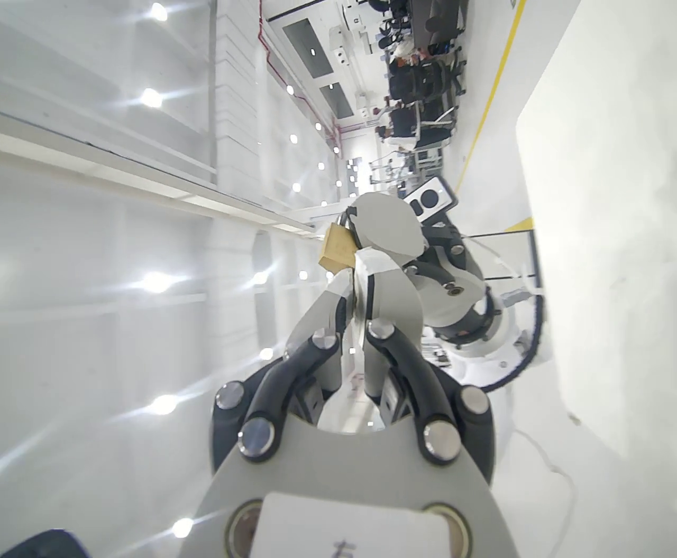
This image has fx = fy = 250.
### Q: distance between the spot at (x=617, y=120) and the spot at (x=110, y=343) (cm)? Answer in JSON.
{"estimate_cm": 360.1}

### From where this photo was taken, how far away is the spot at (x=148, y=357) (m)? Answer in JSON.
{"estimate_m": 2.749}

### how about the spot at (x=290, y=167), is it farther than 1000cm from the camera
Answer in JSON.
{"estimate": false}

